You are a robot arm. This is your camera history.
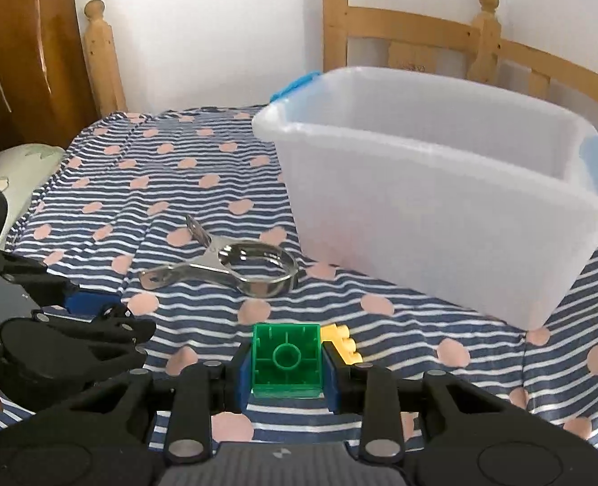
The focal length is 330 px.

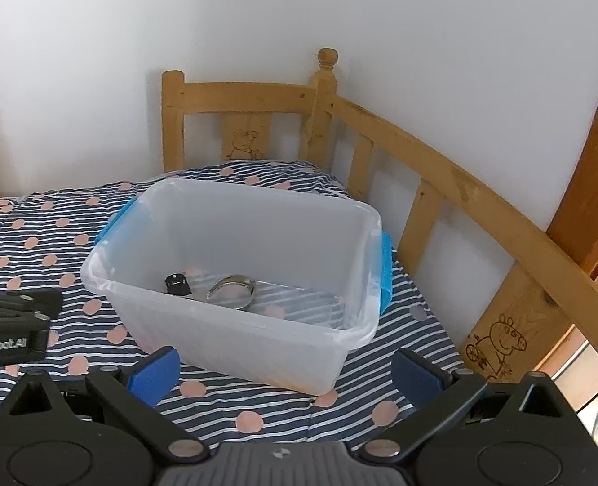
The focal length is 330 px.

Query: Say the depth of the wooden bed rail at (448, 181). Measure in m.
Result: approximately 0.365 meters
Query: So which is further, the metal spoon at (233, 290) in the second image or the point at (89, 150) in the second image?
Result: the point at (89, 150) in the second image
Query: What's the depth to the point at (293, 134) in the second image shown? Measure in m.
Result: approximately 0.682 meters
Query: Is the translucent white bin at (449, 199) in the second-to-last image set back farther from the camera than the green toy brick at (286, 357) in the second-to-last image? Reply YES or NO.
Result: YES
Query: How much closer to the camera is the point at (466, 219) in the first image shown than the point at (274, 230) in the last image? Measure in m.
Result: 0.203 meters
